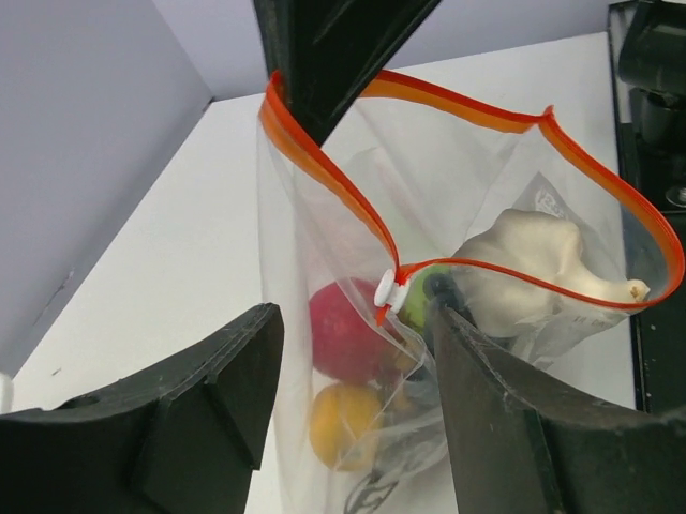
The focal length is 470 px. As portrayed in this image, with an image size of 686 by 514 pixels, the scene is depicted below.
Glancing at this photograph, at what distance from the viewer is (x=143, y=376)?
0.089 meters

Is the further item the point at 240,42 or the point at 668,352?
the point at 240,42

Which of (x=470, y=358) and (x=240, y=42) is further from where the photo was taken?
(x=240, y=42)

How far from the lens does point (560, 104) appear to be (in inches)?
21.95

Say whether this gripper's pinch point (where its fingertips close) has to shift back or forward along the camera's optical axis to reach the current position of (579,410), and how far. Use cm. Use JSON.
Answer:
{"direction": "back", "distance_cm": 8.4}

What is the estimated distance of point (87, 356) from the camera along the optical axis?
586 millimetres

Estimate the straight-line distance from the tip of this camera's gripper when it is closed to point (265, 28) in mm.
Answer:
105

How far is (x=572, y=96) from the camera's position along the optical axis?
55.9 centimetres

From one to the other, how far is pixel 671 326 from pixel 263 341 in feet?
1.176

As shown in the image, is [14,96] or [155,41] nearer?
[14,96]

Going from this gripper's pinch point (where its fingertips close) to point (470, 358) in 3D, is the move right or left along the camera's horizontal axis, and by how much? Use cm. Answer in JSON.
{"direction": "right", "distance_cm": 2.2}

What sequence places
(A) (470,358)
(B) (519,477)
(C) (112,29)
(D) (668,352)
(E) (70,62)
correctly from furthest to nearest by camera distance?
(C) (112,29) > (E) (70,62) > (D) (668,352) > (A) (470,358) > (B) (519,477)

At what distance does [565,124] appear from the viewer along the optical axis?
1.747 feet

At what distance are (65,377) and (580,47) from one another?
0.788 meters

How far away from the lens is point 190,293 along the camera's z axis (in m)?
0.586

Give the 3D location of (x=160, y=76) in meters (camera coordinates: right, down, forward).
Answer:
(-0.331, -0.329, 0.866)

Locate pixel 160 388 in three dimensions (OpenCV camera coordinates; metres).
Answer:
(-0.031, 0.023, 0.081)

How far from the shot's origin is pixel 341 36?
0.162m

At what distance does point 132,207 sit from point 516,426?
824mm

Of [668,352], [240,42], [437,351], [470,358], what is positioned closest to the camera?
[470,358]

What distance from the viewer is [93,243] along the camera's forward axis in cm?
75.2

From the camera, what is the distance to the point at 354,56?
167mm

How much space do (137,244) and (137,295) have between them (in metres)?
0.107

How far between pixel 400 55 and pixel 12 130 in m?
0.575

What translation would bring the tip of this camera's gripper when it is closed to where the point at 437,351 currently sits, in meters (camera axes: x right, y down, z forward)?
(0.023, 0.009, -0.017)

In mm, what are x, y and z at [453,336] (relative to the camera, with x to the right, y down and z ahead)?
(27, 19, 111)

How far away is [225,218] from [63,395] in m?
0.289
